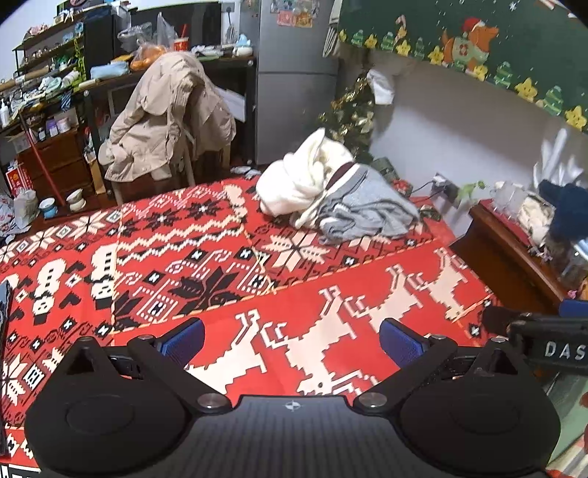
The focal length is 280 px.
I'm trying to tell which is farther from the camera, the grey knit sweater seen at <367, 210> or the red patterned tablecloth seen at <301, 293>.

grey knit sweater

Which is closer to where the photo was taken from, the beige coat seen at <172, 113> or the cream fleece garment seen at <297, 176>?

cream fleece garment

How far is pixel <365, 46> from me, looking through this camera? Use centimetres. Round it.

94

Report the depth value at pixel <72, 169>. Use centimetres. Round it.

123

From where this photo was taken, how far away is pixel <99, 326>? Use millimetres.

288

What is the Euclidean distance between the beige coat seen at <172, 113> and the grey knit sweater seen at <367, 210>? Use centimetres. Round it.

77

